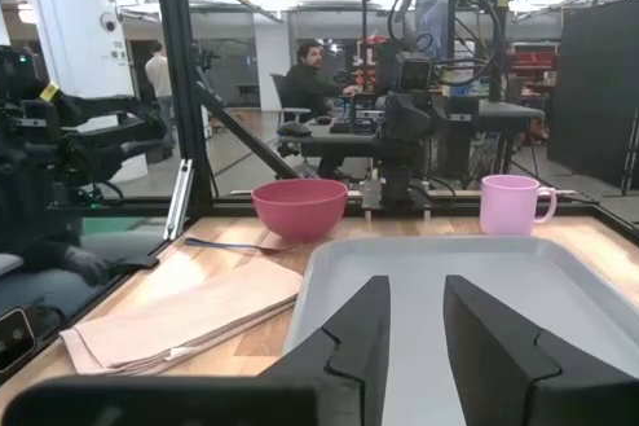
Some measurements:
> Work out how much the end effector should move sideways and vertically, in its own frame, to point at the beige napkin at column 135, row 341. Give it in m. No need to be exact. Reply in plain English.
Aligning the claw with the beige napkin at column 135, row 341 in the gripper's own frame takes 0.25 meters to the left and 0.20 meters down.
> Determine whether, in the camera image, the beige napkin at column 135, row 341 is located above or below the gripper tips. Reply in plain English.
The beige napkin at column 135, row 341 appears below the gripper tips in the camera image.
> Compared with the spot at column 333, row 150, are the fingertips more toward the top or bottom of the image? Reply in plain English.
The fingertips are closer to the bottom edge than the spot at column 333, row 150.
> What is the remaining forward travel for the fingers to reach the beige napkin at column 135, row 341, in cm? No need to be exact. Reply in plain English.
Only counting the approach direction, the beige napkin at column 135, row 341 is forward of the fingertip plane by 24 centimeters.
